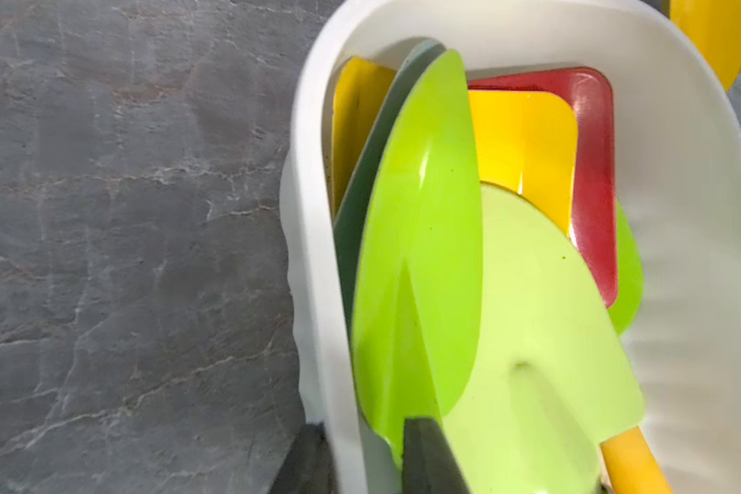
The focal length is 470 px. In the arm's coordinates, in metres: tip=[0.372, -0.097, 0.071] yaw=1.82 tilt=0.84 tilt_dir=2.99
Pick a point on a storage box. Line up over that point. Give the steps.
Storage box: pixel (736, 429)
Going straight down, the gripper lands at: (358, 452)
Offset right in the image: about 0.167 m
Offset up in the image: about -0.010 m (measured in the arm's xy plane; from this camera angle, the point appears above the landing spot)
Image right, in the arm's axes = (cos(yaw), sin(yaw)) = (cos(1.82), sin(1.82)) = (-0.247, 0.969)
Image up, in the arm's axes = (-sin(yaw), cos(yaw)) = (-0.969, -0.247)
Move = offset right * image right + offset up * image up = 0.167 * (-0.247, 0.969) + (-0.010) * (-0.969, -0.247) = (-0.032, 0.164) m
New position = tip + move = (0.372, -0.097) + (-0.032, 0.164) = (0.340, 0.067) m
Distance to move = sqrt((-0.032)^2 + 0.164^2) = 0.167 m
Lined up before moving (within 0.02 m)? 0.167 >= 0.02, so no
